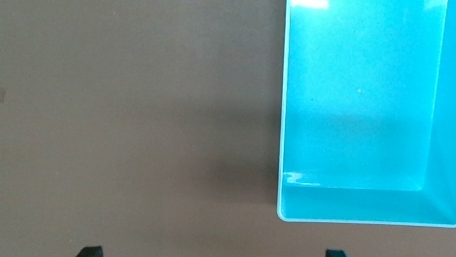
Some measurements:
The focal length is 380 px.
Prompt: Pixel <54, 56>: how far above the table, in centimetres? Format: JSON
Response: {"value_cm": 0.0}

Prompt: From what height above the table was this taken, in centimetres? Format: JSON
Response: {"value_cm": 55.6}

